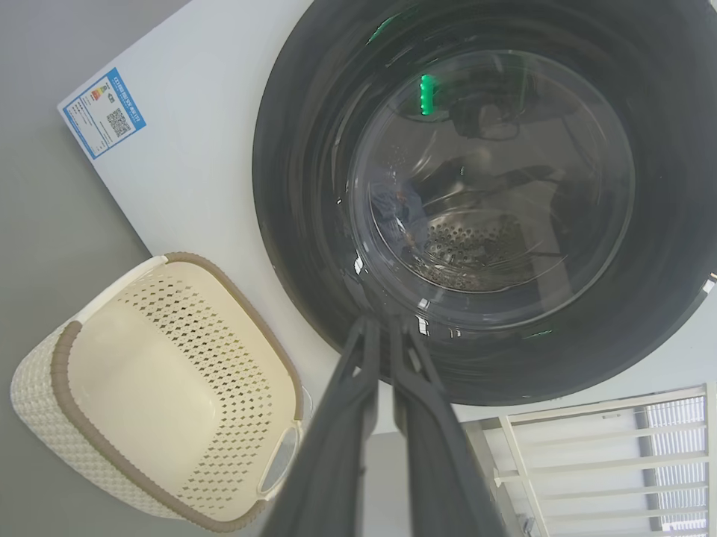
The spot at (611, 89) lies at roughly 29.4 cm from the camera.
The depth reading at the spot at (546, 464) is 133.0 cm.
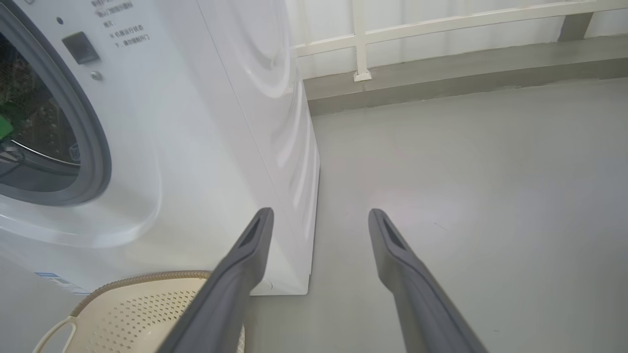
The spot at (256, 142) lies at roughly 27.4 cm from the camera.
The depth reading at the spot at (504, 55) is 91.0 cm.
